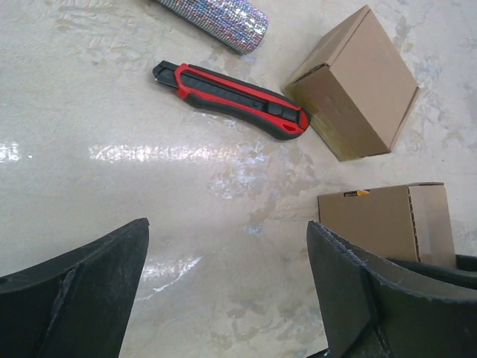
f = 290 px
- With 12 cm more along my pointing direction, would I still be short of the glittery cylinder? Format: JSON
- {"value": true}
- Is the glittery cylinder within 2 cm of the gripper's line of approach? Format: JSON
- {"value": false}
